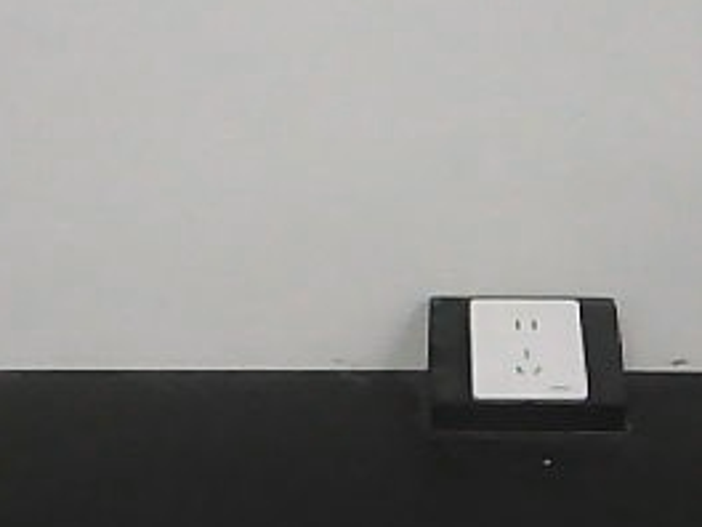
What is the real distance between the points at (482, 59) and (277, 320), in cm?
26.6
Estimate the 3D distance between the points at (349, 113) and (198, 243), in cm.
15.7
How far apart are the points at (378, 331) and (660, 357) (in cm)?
22.7
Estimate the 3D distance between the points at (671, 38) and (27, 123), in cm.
47.5
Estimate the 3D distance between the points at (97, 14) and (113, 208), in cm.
14.9
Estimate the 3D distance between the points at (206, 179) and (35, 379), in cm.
22.0
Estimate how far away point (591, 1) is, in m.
0.94
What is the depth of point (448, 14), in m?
0.94
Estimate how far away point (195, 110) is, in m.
0.97
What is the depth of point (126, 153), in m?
0.98
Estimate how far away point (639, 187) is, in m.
0.99
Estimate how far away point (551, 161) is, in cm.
98.5
